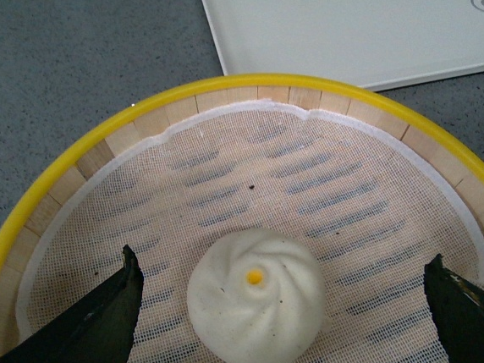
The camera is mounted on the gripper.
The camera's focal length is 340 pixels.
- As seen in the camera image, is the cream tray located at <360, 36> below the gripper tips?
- No
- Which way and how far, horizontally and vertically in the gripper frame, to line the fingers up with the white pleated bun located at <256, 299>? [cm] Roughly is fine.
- Left by 1 cm, down by 2 cm
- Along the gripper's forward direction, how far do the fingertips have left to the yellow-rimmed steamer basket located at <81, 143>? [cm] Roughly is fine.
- Around 7 cm
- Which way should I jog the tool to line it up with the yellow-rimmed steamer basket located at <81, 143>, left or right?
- Left
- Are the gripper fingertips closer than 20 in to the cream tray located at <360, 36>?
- Yes
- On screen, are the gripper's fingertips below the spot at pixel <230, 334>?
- No
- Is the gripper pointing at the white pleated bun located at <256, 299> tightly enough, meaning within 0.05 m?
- Yes
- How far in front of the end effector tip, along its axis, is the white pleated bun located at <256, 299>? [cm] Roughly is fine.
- Around 1 cm
